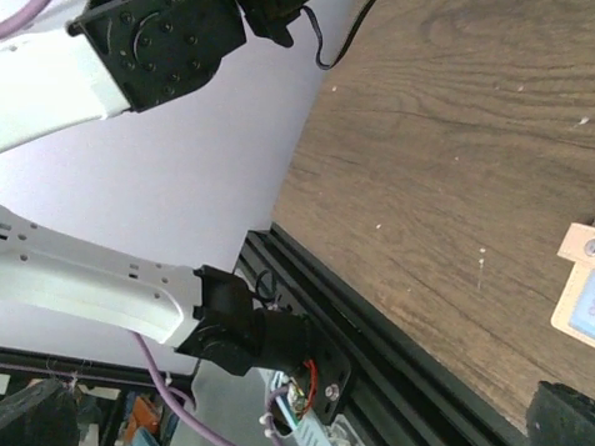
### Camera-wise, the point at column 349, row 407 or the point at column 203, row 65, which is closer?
the point at column 203, row 65

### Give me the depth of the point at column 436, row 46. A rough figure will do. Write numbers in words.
forty-nine centimetres

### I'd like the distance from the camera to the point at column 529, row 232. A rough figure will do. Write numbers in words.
thirty-three centimetres

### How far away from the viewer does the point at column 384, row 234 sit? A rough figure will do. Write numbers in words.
forty-eight centimetres

